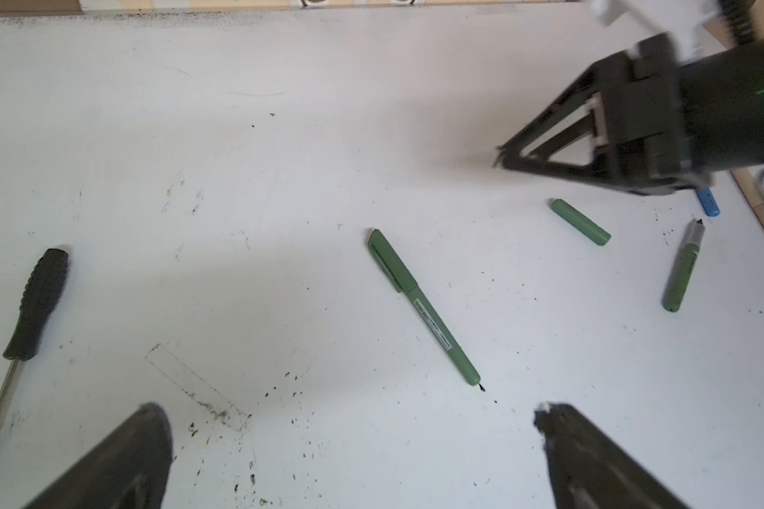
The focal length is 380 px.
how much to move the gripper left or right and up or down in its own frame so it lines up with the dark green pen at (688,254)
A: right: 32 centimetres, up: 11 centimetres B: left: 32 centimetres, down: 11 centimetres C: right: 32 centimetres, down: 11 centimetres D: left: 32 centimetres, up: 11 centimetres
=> C
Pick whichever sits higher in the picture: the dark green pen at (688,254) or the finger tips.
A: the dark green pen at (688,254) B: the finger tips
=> A
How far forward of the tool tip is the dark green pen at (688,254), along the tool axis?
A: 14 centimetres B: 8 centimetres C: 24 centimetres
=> C
